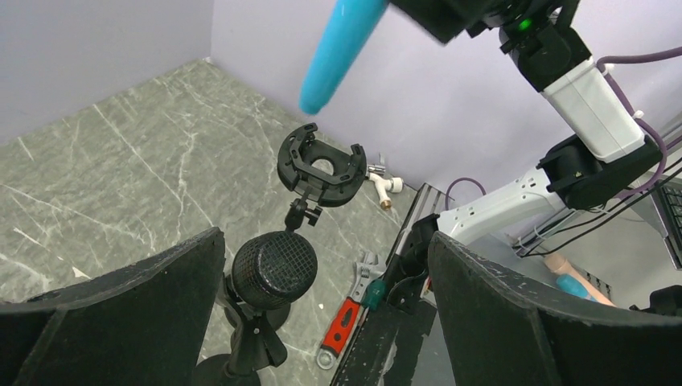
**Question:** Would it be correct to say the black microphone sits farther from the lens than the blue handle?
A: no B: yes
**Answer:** A

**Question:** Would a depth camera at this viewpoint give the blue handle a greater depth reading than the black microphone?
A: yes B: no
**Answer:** A

